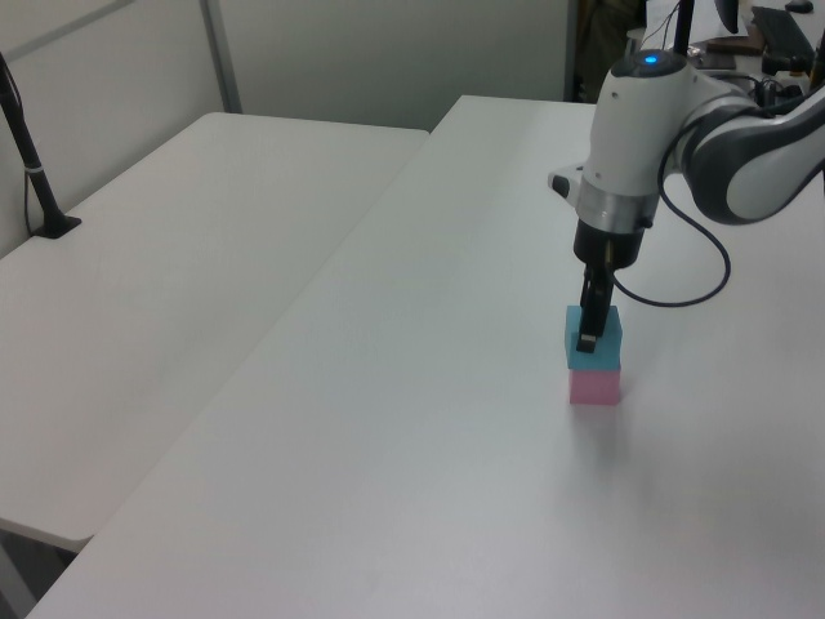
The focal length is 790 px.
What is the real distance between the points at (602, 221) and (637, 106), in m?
0.133
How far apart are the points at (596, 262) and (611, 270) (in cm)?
2.0
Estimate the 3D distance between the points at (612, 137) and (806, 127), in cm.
17.5
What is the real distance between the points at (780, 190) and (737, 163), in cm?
5.0
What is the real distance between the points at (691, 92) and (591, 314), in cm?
25.9
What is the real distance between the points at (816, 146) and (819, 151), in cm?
0.7
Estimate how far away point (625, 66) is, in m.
0.776
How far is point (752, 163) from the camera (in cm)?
71.8
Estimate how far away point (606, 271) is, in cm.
89.4
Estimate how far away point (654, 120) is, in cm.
77.4
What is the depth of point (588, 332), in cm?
90.7
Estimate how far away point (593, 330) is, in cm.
90.7
